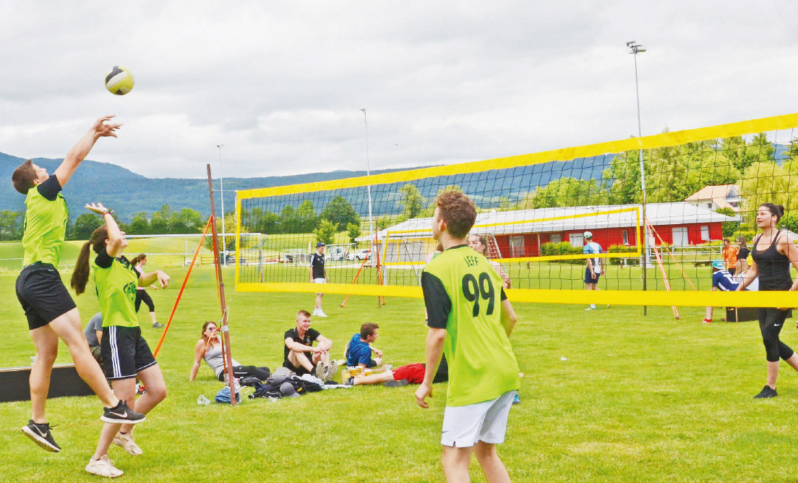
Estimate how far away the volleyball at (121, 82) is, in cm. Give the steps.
Endpoints: (104, 80), (134, 80)
True span ~ 24.7 cm
Span in pixels = 134 - 104 = 30 px
Focal length ~ 710 px
Distance from the camera = focal length * true span / span in pixels = 710 * 24.7 / 30 = 584.6 cm
